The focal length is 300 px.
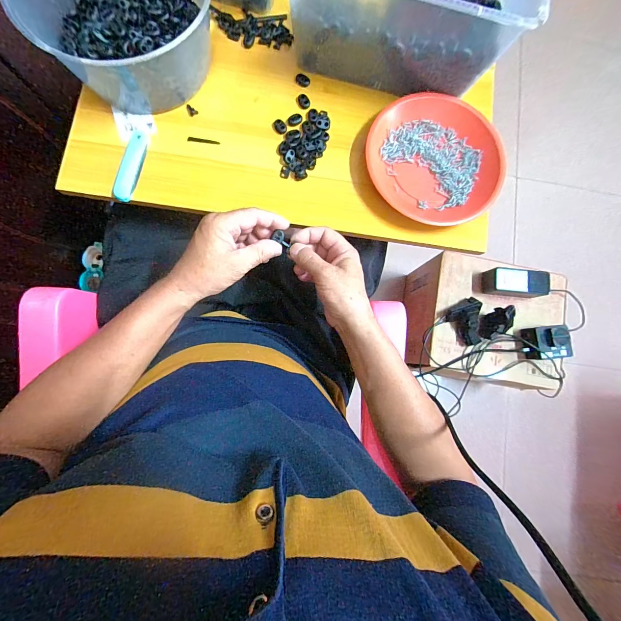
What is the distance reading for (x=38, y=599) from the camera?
403 mm

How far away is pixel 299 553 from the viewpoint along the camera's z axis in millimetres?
178

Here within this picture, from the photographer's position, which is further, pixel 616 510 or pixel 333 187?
pixel 616 510

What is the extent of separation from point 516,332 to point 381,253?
435mm

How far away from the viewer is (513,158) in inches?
41.69

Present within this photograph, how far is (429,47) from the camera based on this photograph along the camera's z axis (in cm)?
38.1

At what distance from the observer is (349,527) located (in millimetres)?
199

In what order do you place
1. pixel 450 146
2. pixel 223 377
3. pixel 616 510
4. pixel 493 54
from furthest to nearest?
pixel 616 510 → pixel 450 146 → pixel 493 54 → pixel 223 377

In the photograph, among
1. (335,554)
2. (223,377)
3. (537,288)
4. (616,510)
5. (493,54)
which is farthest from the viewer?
(616,510)

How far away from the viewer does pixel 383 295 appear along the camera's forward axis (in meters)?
1.000

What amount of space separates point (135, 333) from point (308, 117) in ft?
1.228

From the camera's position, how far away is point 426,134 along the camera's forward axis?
447 millimetres

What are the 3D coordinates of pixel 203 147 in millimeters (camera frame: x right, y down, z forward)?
(-152, -230, 430)

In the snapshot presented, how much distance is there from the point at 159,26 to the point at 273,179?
9.58 inches

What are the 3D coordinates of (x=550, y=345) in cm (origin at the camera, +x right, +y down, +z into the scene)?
(52.7, 7.7, 66.8)

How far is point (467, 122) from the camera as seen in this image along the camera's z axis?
44.2 cm

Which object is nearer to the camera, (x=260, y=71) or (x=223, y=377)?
(x=223, y=377)

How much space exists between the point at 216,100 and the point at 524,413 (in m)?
1.082

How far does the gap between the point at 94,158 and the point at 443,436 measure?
59.0cm

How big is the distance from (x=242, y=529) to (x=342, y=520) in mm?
65

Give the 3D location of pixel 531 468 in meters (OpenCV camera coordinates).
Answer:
(0.672, 0.481, 0.924)

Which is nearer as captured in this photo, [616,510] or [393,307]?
[393,307]

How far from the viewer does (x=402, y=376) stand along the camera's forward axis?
355mm
